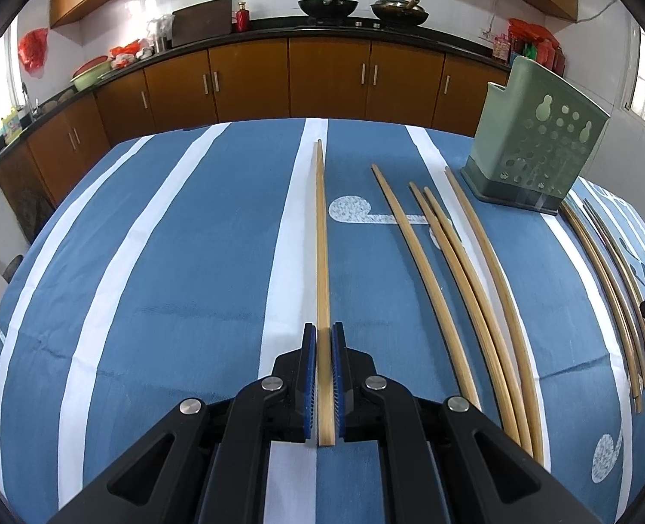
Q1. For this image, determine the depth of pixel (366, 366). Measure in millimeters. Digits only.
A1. 84

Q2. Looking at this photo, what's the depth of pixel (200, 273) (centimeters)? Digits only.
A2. 15.2

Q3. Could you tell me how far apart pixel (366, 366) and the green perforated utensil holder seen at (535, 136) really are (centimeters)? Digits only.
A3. 23.0

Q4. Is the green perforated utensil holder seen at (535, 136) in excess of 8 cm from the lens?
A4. yes

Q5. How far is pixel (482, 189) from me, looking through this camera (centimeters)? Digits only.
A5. 20.9

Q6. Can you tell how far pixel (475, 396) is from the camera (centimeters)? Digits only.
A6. 10.3

